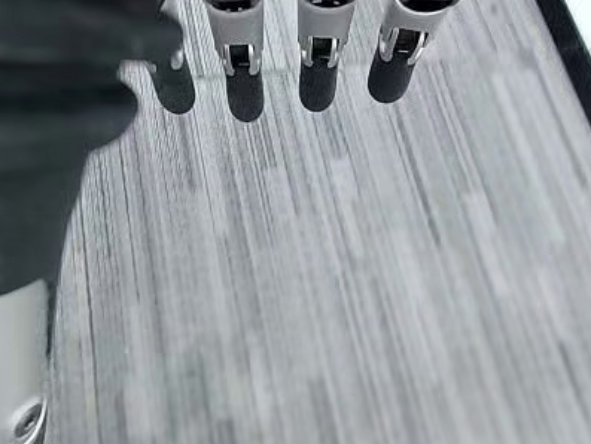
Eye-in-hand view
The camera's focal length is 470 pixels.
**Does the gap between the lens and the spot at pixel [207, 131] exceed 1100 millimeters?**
No

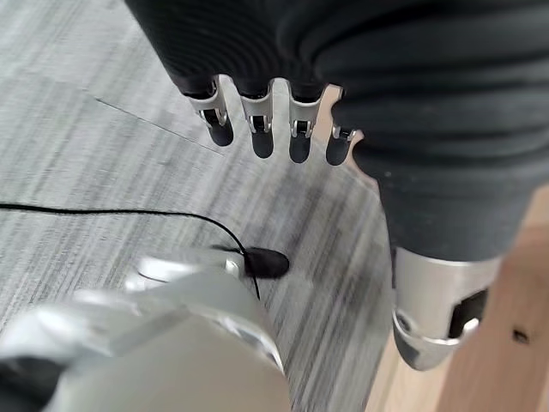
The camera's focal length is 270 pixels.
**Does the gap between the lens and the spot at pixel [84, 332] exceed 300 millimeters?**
No

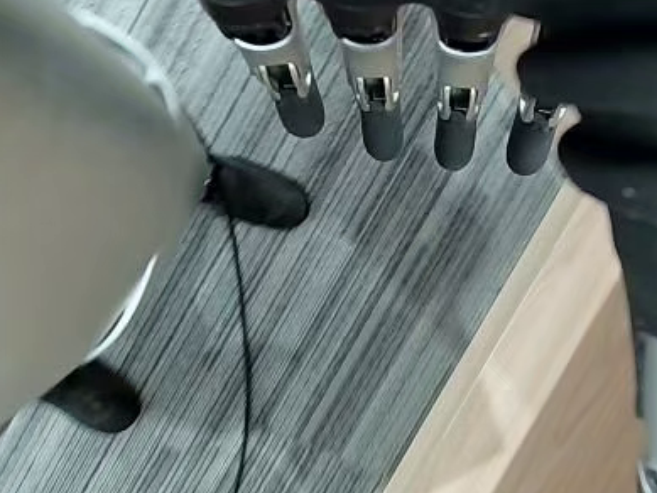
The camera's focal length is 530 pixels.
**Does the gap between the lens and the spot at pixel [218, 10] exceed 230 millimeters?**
No

